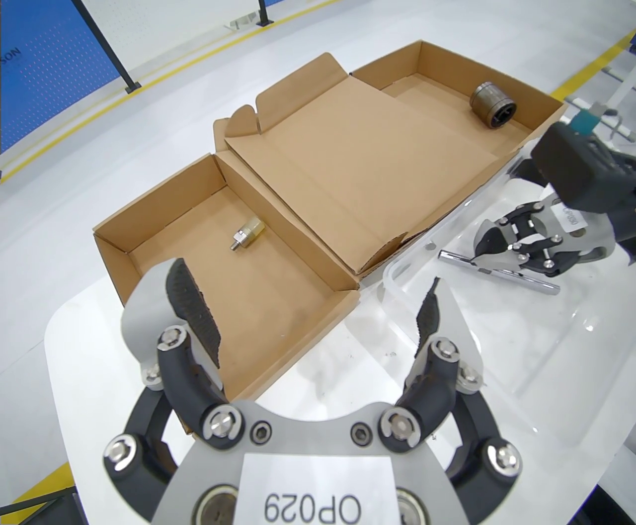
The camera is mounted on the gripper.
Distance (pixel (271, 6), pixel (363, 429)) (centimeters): 361.7
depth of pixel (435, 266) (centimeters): 32.3
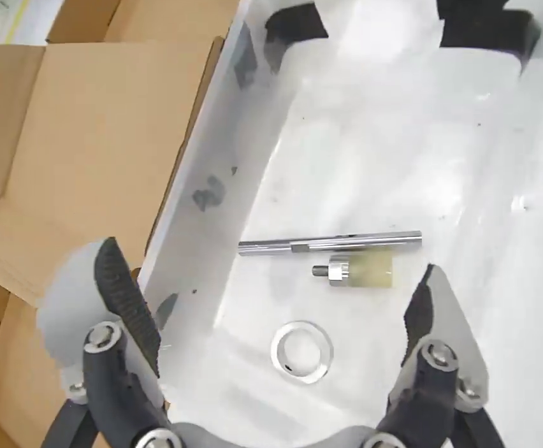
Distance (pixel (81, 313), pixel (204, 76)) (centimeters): 18.8
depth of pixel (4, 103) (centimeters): 37.8
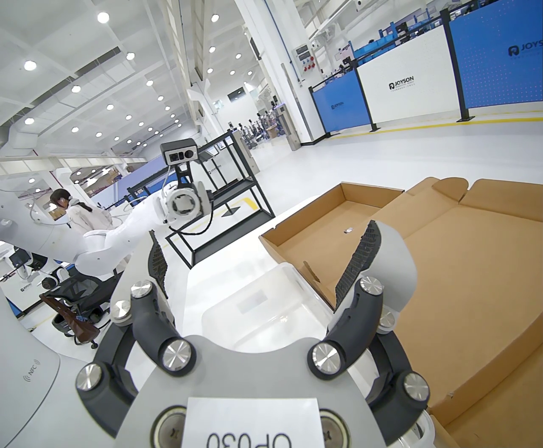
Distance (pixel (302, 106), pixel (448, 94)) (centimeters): 248.8
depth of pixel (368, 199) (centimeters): 58.2
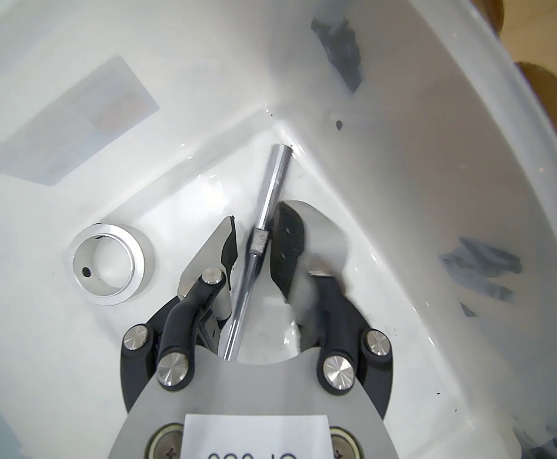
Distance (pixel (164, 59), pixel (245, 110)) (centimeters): 6.1
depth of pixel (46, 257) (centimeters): 12.7
